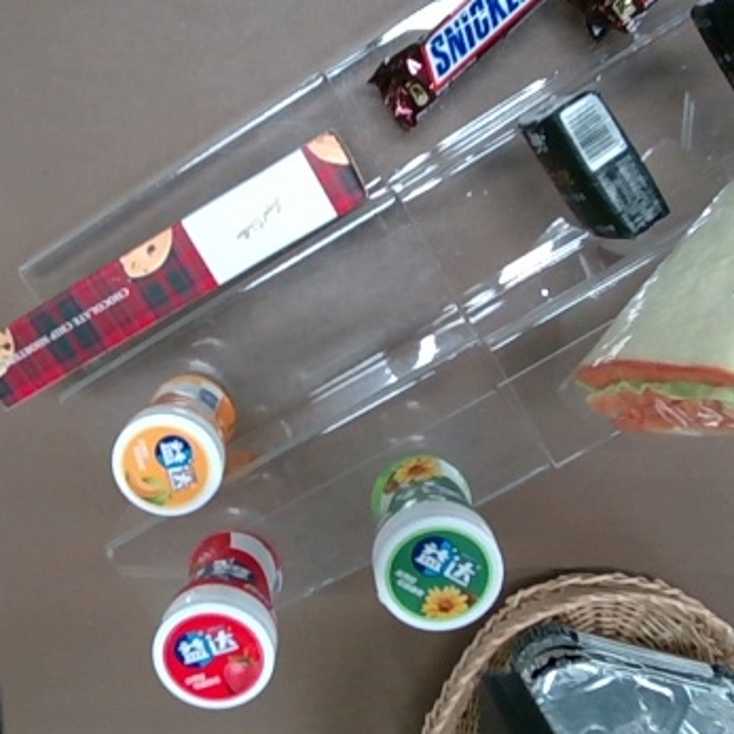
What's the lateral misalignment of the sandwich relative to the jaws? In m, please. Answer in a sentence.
Relative to the jaws, the side-to-side position of the sandwich is 0.169 m right.

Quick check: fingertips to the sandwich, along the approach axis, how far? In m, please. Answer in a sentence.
For the fingertips to be even with the sandwich, the arm must advance 0.157 m.

